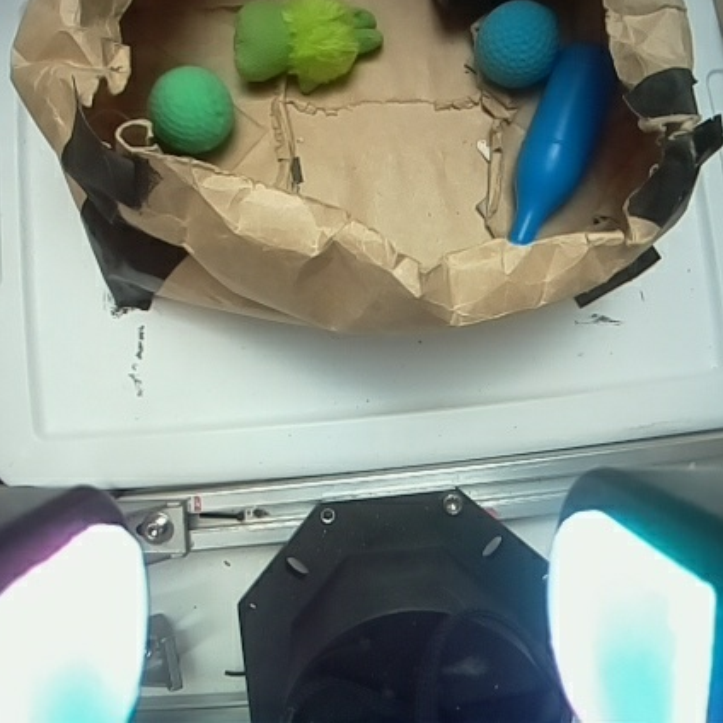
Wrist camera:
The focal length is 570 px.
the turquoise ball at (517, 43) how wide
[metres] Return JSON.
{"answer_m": 0.042}
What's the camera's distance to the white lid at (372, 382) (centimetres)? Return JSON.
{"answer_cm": 28.0}
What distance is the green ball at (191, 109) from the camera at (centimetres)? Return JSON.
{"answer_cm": 27.2}
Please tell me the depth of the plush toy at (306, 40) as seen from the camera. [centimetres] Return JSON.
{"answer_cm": 26.9}
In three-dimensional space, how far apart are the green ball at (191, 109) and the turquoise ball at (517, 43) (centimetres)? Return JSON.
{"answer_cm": 16.1}
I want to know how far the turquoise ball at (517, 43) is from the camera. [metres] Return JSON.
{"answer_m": 0.265}
